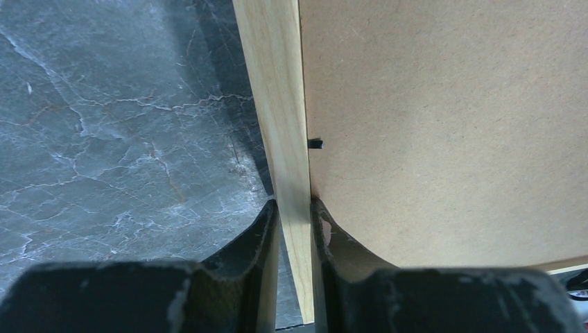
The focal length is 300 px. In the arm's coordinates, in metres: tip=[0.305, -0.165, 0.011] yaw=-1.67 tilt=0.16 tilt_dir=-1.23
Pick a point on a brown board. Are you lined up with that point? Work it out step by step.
Brown board: at (446, 80)
Spot straight below the gripper: (294, 205)
Gap right in the picture ≈ 0.058 m
Gap up in the picture ≈ 0.064 m
Picture right, in the arm's axes = (cos(yaw), sin(yaw)) = (cos(-1.67), sin(-1.67)) = (-0.099, -0.995)
Picture up, in the arm's axes = (-sin(yaw), cos(yaw)) = (0.995, -0.099)
Move = gap right × picture right + gap up × picture up = 0.058 × (-0.099, -0.995) + 0.064 × (0.995, -0.099) = (0.058, -0.064) m
Goal = tip + move = (0.305, -0.165) + (0.058, -0.064) = (0.363, -0.229) m
Length of the move = √(0.058² + (-0.064)²) = 0.086 m
Lined up (within 0.02 m)? 0.086 ≥ 0.02, so no
